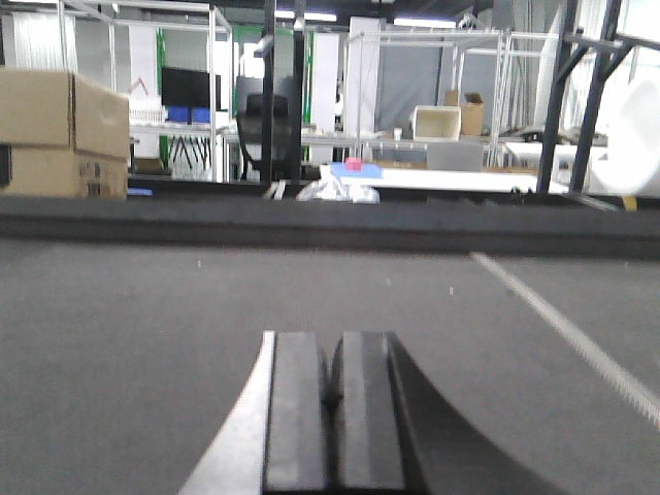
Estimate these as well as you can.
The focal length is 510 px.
Query: Which has more distance from the camera: the belt at pixel column 135, row 331 or pixel column 590, row 398?
Result: the belt at pixel column 135, row 331
Query: How far into the scene is pixel column 425, row 314, counting from the camera? No need to be exact. Spell it out.
Result: six hundred seventy-four millimetres
Query: Tell me the distance from the camera to pixel column 105, row 124. No need to be exact. Spell it out.
Result: one thousand forty-six millimetres
Query: How much distance lies between pixel column 32, row 246 and the belt at pixel column 135, row 331, point to point? No need to be exact. Spell it out.
Result: four hundred thirty millimetres
Query: camera to pixel column 184, row 254 distance pls
No need to be exact. Spell it out.
Result: nine hundred six millimetres
Query: please estimate depth for pixel column 632, row 230
No need to be exact. Spell it out.
Result: one thousand thirty-one millimetres
Query: How far is pixel column 184, row 254 to pixel column 310, row 215? No need to be exact. Spell it out.
Result: two hundred forty-eight millimetres
Query: How far off is pixel column 310, row 215 from whoever took this picture? No need to be exact. Spell it out.
Result: nine hundred ninety-two millimetres
